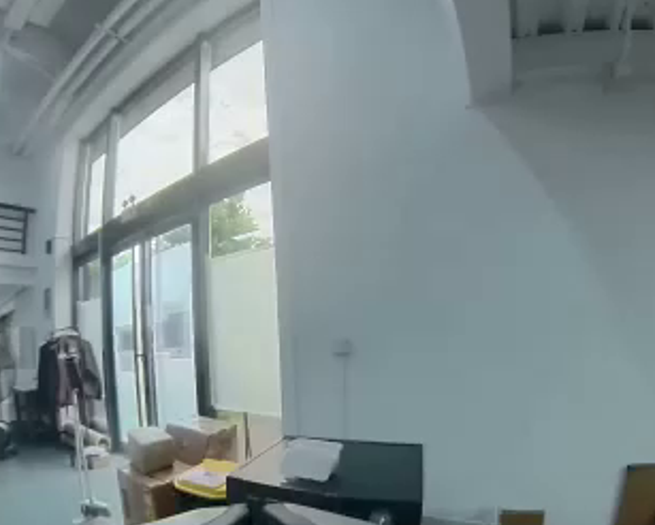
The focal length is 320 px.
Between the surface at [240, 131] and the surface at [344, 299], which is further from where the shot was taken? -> surface at [240, 131]
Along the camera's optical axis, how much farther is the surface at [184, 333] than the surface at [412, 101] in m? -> 0.8
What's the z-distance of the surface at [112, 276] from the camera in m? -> 3.4
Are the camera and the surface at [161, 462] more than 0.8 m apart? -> Yep.
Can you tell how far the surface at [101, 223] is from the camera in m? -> 3.7
